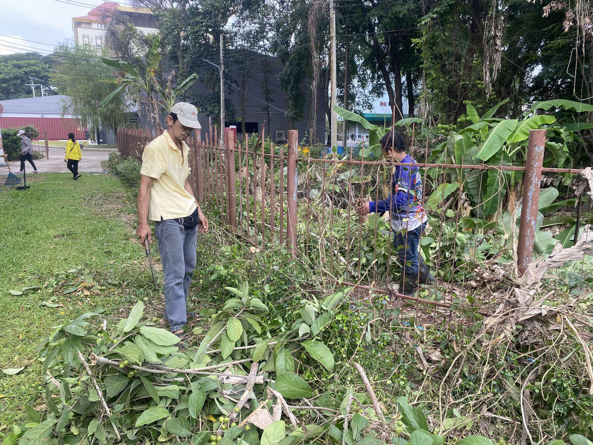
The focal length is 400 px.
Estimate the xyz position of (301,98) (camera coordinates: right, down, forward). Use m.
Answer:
(0.37, -8.42, 27.28)

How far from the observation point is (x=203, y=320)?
357 centimetres

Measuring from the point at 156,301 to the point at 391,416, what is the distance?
110 inches

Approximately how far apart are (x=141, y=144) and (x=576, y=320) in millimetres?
12200

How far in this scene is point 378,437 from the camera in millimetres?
1998

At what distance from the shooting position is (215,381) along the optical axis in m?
2.35

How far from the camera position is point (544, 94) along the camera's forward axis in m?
11.7

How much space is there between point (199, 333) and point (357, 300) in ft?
4.35

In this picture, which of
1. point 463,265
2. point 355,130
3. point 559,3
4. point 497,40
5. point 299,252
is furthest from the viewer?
point 355,130

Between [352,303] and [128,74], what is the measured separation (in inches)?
347

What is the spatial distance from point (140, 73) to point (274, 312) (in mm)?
29319

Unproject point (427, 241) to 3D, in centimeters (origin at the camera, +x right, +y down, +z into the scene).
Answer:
(149, 21, 455)

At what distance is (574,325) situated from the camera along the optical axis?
226cm

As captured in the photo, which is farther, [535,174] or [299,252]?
[299,252]

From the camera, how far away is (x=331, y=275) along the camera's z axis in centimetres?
328

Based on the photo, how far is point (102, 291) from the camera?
14.5 ft

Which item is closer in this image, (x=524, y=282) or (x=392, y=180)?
(x=524, y=282)

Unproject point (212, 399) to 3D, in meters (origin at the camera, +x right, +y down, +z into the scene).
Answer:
(-0.50, 1.06, 2.39)

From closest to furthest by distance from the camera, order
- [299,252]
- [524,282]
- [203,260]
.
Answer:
[524,282] → [299,252] → [203,260]

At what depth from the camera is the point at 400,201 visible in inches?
138

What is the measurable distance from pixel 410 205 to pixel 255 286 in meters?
1.53

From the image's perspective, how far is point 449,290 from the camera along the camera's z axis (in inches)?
150

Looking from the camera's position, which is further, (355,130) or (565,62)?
(355,130)
